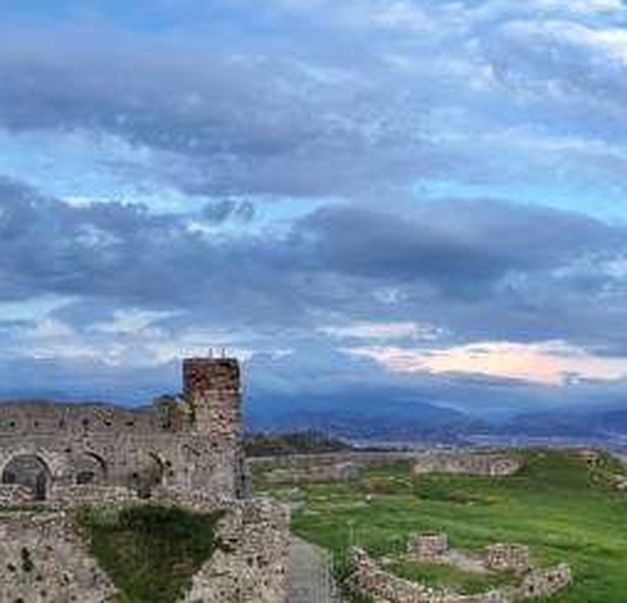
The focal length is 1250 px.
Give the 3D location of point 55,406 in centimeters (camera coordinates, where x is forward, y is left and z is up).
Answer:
(4866, 995, -414)

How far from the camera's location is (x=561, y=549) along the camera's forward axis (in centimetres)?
4736

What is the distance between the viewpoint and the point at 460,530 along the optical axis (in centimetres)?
5085

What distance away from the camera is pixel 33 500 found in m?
37.4

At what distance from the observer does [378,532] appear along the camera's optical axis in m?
49.4

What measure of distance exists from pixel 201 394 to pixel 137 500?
1694 cm

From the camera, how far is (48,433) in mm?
48337

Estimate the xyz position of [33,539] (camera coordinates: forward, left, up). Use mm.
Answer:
(28126, 6303, -5402)

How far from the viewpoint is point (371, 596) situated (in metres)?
39.6

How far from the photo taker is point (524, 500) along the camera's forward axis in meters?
69.1

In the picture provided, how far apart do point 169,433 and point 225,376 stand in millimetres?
3169

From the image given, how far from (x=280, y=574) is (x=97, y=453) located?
17.0 m

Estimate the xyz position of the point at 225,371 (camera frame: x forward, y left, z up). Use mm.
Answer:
(49068, 3416, -2827)

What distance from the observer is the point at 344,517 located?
54.7 m

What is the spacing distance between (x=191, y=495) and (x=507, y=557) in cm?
1369

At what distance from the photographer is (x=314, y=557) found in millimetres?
46579

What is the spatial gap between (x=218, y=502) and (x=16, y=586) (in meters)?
6.78

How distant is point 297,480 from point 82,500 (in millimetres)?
42358
